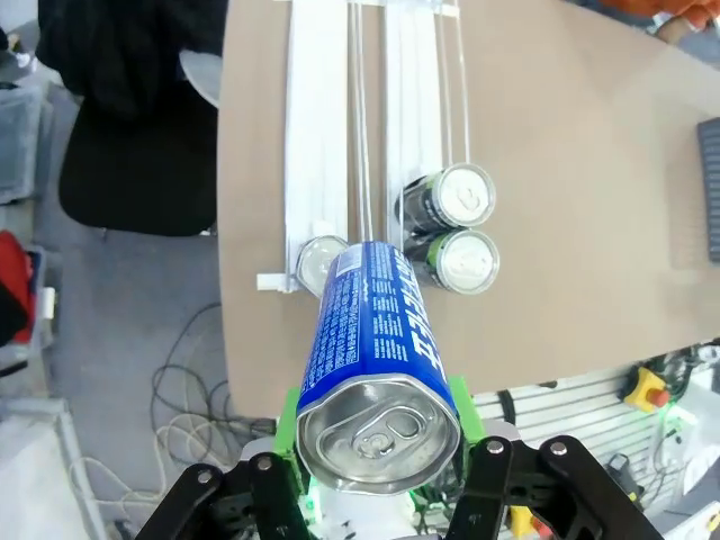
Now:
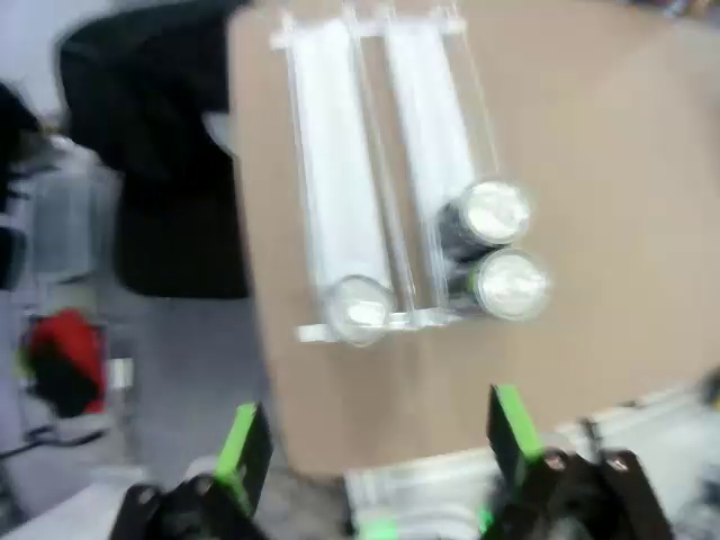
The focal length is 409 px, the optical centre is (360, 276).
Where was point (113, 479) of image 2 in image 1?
[33, 413]
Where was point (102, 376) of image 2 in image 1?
[33, 305]
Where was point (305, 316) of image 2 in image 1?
[263, 265]
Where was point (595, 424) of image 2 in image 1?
[514, 402]
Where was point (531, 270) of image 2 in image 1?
[485, 253]
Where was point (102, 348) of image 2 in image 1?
[35, 276]
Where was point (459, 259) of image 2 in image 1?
[417, 231]
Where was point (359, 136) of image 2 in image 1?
[342, 101]
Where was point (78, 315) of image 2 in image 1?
[13, 240]
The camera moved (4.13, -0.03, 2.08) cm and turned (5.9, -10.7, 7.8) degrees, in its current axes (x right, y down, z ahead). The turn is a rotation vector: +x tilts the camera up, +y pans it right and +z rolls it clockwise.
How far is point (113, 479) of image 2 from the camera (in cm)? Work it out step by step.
In image 1: (33, 413)
Lens distortion: too large to triangulate
Estimated depth: about 129.8 cm
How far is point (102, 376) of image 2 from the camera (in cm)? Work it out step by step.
In image 1: (33, 305)
Lens distortion: too large to triangulate
Estimated depth: about 117.4 cm
